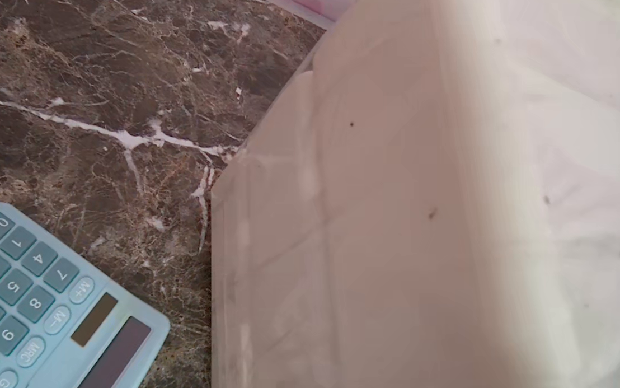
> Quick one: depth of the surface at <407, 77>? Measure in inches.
4.6 in
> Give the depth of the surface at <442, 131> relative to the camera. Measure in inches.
4.0 in
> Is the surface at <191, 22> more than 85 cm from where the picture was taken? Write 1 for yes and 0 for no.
0
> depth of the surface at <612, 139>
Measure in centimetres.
13.3 cm
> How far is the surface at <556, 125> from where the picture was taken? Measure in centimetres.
12.1 cm
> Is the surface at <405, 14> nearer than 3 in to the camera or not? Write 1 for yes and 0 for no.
0
